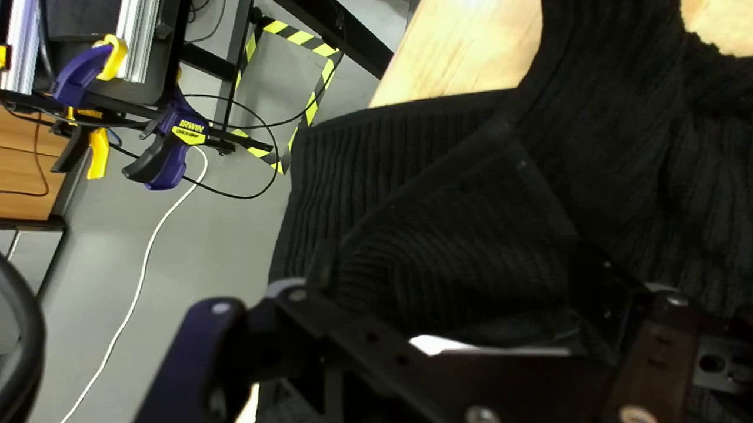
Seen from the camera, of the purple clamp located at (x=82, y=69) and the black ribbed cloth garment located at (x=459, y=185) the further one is the purple clamp.
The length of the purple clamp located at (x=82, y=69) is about 6.7 centimetres.
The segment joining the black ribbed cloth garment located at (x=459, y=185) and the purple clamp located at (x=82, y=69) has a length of 44.5 centimetres.
